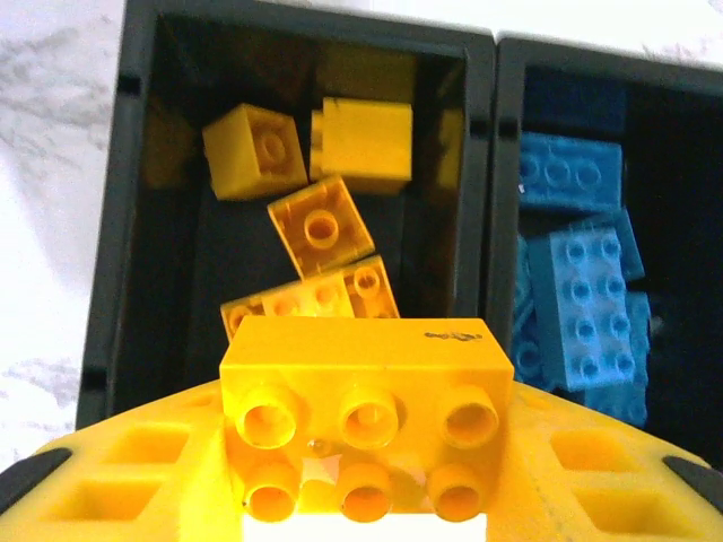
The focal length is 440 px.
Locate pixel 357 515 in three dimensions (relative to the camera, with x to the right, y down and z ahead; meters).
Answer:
(0.000, 0.042, 0.075)

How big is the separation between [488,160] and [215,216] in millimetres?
127

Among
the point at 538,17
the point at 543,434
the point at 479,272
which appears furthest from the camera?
the point at 538,17

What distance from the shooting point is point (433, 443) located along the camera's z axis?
7.4 centimetres

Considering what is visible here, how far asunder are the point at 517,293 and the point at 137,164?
0.162 m

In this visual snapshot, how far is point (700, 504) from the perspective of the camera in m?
0.053

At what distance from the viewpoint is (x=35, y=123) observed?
0.670ft

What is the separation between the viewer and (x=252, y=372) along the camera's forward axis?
6.9 cm

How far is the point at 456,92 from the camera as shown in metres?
0.155

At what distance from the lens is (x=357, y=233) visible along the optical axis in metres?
0.175

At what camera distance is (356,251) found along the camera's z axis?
17.4 centimetres

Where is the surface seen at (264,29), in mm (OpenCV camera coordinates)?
(-31, -78, 143)

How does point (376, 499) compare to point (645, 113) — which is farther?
point (645, 113)

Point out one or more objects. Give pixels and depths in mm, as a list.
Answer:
- yellow lego (365, 412): 73 mm

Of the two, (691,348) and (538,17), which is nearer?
(691,348)

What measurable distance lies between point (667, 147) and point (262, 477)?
226 millimetres

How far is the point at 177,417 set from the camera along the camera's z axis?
0.244 feet

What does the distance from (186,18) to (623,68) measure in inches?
5.94
